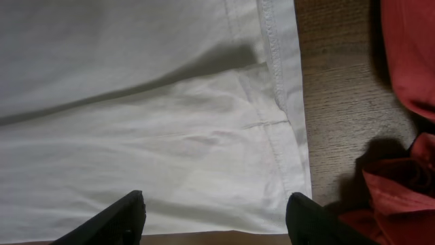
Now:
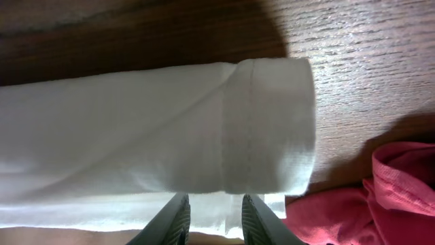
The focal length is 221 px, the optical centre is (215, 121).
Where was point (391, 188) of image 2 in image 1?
[379, 191]
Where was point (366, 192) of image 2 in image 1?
[373, 210]
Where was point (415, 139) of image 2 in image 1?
[387, 159]
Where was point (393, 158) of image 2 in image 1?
[378, 171]
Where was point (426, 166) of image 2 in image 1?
[401, 178]
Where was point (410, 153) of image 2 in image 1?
[387, 168]
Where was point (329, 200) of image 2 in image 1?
[346, 219]
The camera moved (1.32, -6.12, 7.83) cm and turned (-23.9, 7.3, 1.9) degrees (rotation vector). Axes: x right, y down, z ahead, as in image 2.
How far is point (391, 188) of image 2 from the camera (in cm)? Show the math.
In image 1: (379, 191)
Lens distortion: small
Without the rotation = (379, 191) rotated by (23.9, -7.3, -1.9) degrees = (335, 90)
Shift in y = 90 - 188 = -98 px
Pixels from centre = 90 - 121 = -31 px
Depth = (focal length * move down - pixels from centre * move ahead) / shift = (221 * (-6.12) - (-31) * 7.83) / (-98) = (-1352.52 - (-242.73)) / (-98) = -1109.79 / (-98) = 11.3 cm
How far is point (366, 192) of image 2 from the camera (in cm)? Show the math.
In image 1: (373, 210)
Lens distortion: small
Without the rotation = (373, 210) rotated by (23.9, -7.3, -1.9) degrees = (326, 107)
Shift in y = 107 - 192 = -85 px
Pixels from centre = 107 - 121 = -14 px
Depth = (focal length * move down - pixels from centre * move ahead) / shift = (221 * (-6.12) - (-14) * 7.83) / (-85) = (-1352.52 - (-109.62)) / (-85) = -1242.9 / (-85) = 14.6 cm
